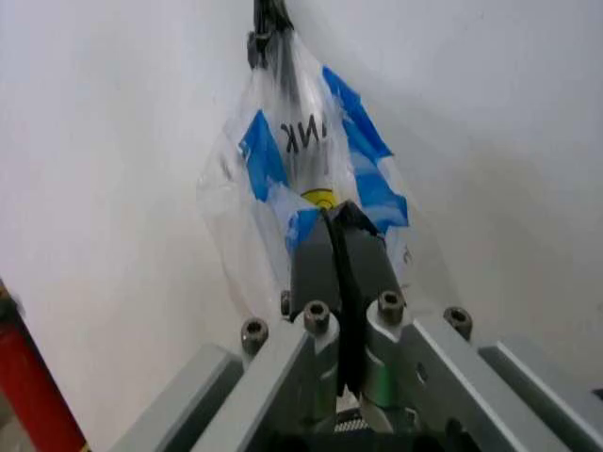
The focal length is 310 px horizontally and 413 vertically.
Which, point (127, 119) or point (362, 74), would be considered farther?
point (127, 119)

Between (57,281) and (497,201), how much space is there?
0.86 metres

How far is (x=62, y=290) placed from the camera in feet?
2.23

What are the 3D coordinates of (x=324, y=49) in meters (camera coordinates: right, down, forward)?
(0.038, -0.184, 0.420)

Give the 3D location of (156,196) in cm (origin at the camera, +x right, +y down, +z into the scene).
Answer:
(-25.3, -4.3, 55.0)

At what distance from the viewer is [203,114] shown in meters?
0.49

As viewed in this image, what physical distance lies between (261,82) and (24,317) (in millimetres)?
763

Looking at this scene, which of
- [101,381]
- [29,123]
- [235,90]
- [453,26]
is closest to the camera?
[453,26]

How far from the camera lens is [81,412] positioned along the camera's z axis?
774 millimetres

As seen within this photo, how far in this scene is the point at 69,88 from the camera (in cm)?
54.3

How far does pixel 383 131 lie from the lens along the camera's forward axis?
16.82 inches

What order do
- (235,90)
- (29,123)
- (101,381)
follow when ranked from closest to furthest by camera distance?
(235,90), (29,123), (101,381)

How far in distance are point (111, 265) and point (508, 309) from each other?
0.71 metres

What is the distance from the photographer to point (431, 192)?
43.1 centimetres

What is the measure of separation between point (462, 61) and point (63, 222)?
29.44 inches

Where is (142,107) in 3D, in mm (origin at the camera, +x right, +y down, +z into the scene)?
(-260, -152, 514)

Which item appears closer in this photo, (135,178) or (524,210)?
(524,210)

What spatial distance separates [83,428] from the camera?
789 millimetres

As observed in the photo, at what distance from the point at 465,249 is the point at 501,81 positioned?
0.17m

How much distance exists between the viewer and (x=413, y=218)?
17.50 inches

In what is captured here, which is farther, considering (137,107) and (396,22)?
(137,107)

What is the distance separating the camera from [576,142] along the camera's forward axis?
0.37 m

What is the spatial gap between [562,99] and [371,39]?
0.783 ft
